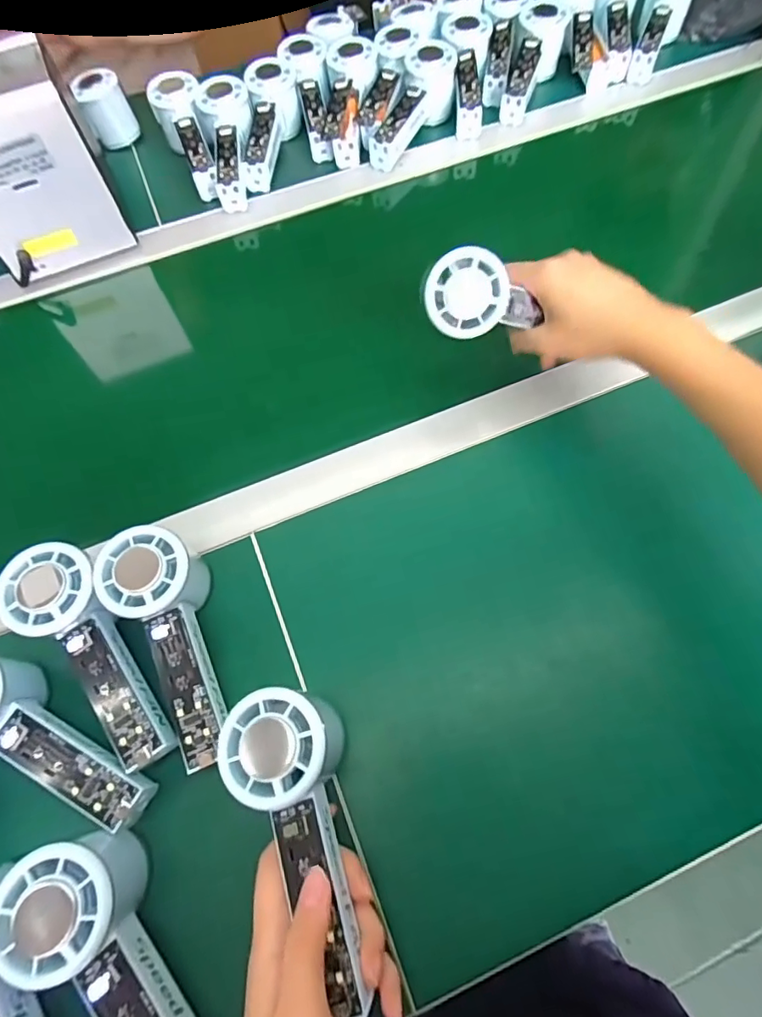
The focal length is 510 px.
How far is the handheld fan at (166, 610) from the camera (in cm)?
33.4
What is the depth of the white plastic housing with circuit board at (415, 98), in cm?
58.3
